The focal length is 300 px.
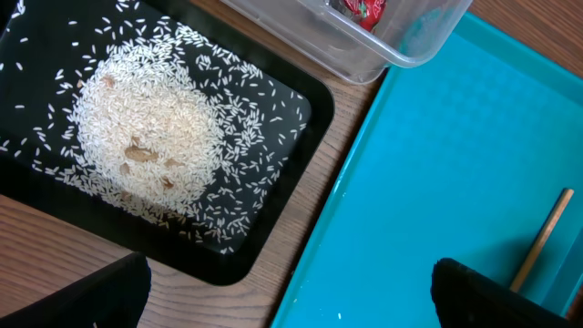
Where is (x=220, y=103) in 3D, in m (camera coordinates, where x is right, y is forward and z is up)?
(-0.063, 0.258, 0.054)

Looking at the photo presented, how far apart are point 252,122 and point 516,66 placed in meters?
0.266

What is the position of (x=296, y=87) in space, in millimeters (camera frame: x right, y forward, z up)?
(3, 262, 69)

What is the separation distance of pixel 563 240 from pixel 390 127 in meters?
0.244

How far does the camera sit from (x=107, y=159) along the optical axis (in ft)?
0.818

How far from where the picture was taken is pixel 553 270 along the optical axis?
329mm

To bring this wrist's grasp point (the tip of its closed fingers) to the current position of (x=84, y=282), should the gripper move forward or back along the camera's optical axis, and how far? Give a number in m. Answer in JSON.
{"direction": "back", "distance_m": 0.025}

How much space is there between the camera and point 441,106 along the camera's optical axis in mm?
287

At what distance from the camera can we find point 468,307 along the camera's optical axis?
0.077 meters

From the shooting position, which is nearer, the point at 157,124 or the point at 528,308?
the point at 528,308

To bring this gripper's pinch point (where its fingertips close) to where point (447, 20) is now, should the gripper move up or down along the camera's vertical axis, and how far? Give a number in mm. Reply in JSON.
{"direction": "up", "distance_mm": 118}

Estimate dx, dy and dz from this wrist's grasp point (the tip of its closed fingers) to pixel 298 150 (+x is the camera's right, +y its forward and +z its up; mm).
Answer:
(6, 174, 47)

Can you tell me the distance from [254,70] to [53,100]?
0.546 feet

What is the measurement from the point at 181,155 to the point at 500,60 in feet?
1.042

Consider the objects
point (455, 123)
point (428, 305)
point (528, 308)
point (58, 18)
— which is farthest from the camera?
point (428, 305)

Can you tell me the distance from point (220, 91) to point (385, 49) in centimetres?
14.5

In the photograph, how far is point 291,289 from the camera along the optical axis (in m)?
0.284

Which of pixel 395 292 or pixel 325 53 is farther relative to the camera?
pixel 395 292

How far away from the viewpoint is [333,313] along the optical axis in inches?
11.79

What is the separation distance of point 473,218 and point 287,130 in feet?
0.708

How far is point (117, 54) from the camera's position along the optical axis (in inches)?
9.50

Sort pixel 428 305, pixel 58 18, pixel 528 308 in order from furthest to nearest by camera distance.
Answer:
pixel 428 305
pixel 58 18
pixel 528 308

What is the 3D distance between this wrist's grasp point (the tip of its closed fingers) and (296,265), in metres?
0.205

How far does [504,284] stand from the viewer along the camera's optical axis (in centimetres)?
32.4

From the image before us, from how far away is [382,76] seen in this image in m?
0.278

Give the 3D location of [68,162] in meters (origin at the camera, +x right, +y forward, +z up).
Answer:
(-0.188, 0.246, 0.002)

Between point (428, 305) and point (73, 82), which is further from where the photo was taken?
point (428, 305)
